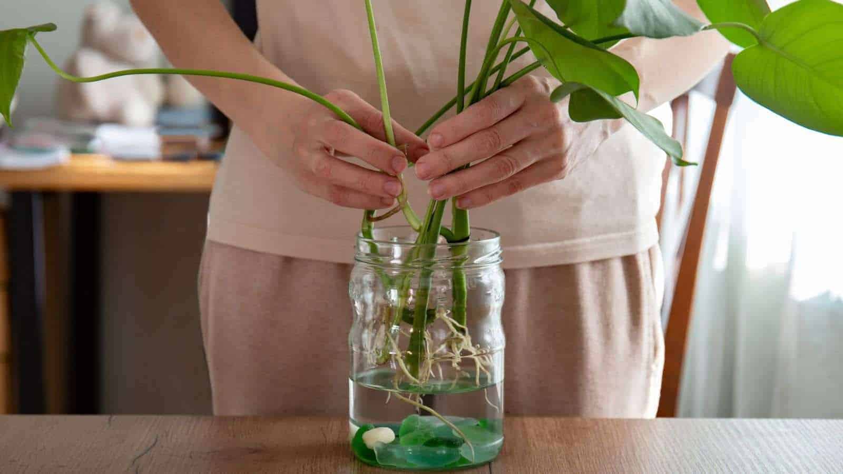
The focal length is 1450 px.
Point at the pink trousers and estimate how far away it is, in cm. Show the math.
Position in the image: (543, 329)
Opposite edges: (202, 329), (661, 339)
Apparent span = sqrt((661 - 202)^2 + (339 - 329)^2) = 459 px
Actual span ≈ 40.5 cm
Distance = focal length * actual span / apparent span = 1450 * 40.5 / 459 = 127.9 cm
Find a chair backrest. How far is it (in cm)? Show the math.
Position in the image: (690, 229)
Opposite edges: (663, 414), (731, 55)
Apparent span = sqrt((731 - 663)^2 + (414 - 55)^2) = 365 px
Actual span ≈ 38.8 cm
Distance = focal length * actual span / apparent span = 1450 * 38.8 / 365 = 154.1 cm
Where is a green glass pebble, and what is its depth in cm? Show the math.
Position in the image: (432, 423)
Opposite edges: (401, 425), (478, 420)
Apparent span = sqrt((478 - 401)^2 + (425 - 420)^2) = 77 px
Actual span ≈ 5.3 cm
Distance = focal length * actual span / apparent span = 1450 * 5.3 / 77 = 99.8 cm
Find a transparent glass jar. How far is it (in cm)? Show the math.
Position in the image: (431, 364)
Opposite edges: (411, 228), (425, 468)
Apparent span = sqrt((425 - 411)^2 + (468 - 228)^2) = 240 px
Actual span ≈ 16.6 cm
Distance = focal length * actual span / apparent span = 1450 * 16.6 / 240 = 100.3 cm
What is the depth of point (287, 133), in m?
1.114
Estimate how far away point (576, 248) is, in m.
1.252
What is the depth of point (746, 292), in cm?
207.7
